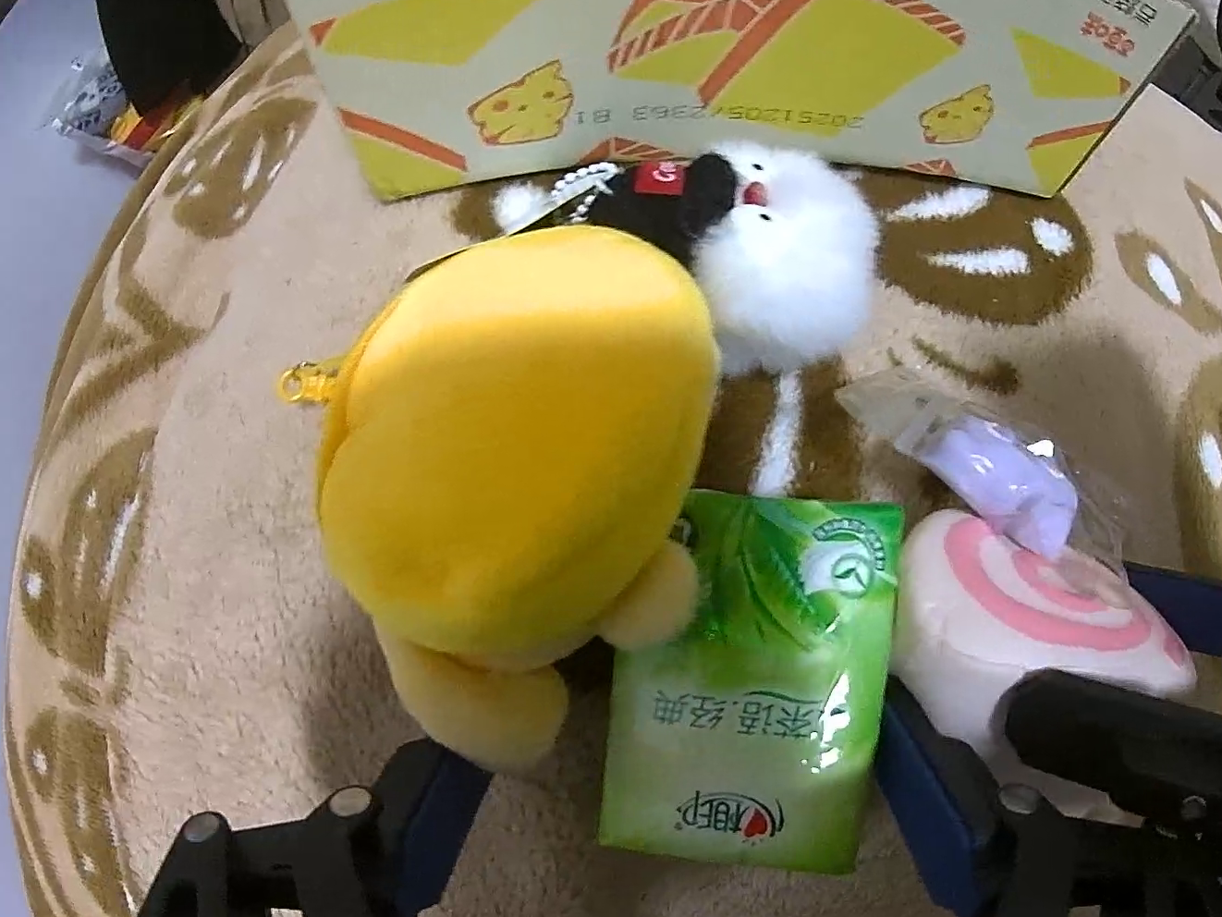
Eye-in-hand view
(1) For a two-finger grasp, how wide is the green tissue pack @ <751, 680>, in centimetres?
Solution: About 4.9 centimetres
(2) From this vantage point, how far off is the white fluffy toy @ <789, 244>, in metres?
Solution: About 0.106 metres
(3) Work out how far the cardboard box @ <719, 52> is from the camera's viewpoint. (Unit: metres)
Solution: About 0.105 metres
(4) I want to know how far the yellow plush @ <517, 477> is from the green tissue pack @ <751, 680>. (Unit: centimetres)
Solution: About 5.2 centimetres
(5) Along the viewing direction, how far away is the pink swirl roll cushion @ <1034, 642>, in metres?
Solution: About 0.086 metres
